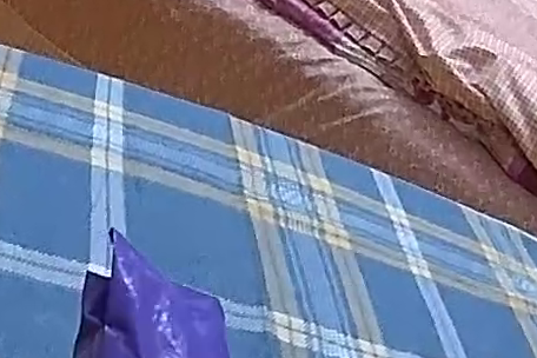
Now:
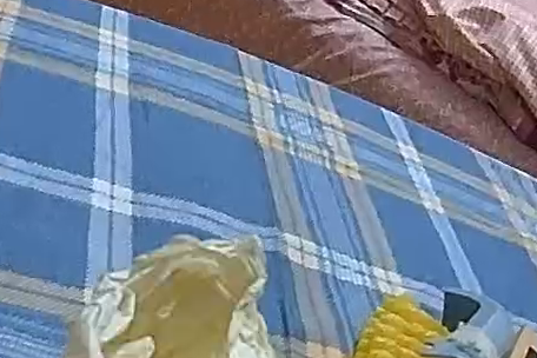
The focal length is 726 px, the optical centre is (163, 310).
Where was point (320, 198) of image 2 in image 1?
[309, 271]
